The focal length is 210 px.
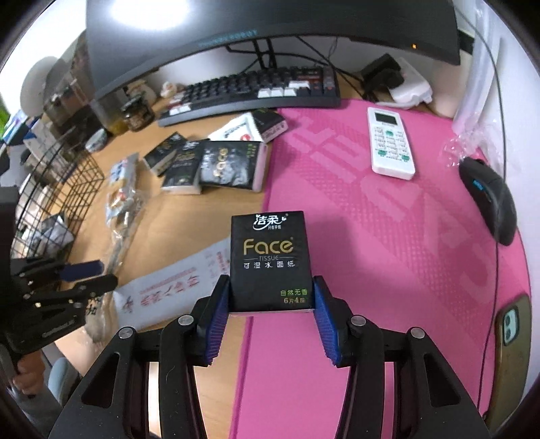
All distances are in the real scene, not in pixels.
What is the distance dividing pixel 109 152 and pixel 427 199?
1.792 feet

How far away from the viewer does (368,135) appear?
21.3 cm

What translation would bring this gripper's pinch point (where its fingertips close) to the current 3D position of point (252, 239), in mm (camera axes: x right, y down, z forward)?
(-10, -29, -10)

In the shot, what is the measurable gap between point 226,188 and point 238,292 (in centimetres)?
13.1

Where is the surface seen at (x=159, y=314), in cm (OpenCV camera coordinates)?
(-9.6, 7.7, 15.4)

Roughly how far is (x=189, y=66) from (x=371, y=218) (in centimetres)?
49.3

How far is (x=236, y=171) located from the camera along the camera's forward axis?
0.186 metres

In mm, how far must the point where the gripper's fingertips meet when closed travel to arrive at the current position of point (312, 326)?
45

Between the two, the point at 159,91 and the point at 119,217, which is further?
the point at 159,91

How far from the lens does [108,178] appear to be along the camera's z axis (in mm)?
281

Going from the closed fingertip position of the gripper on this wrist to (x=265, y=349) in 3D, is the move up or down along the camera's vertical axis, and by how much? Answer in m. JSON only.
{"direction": "down", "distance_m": 0.051}

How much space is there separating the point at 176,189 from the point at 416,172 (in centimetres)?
26.0

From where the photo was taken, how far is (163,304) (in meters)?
0.157

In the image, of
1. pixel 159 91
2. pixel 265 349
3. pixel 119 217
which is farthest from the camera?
pixel 159 91

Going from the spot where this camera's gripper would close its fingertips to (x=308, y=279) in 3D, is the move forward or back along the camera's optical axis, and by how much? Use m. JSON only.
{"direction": "back", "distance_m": 0.024}

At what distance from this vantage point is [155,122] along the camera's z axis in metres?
0.344

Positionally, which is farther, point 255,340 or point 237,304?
point 255,340

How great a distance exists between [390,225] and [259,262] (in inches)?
4.73

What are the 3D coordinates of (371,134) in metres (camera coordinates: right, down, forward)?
(0.110, -0.098, 0.189)

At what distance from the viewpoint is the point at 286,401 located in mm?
109

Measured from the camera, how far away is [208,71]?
36.6 cm

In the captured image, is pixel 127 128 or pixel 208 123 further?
pixel 127 128

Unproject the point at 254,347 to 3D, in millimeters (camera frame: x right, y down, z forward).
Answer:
(-10, 88, 133)

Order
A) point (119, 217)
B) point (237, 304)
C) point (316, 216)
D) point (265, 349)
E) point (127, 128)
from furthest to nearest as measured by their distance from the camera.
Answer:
point (127, 128) → point (119, 217) → point (316, 216) → point (265, 349) → point (237, 304)

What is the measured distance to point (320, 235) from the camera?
16.6 cm

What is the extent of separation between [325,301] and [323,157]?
16.1 cm

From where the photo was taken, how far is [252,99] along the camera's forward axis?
26.1 cm
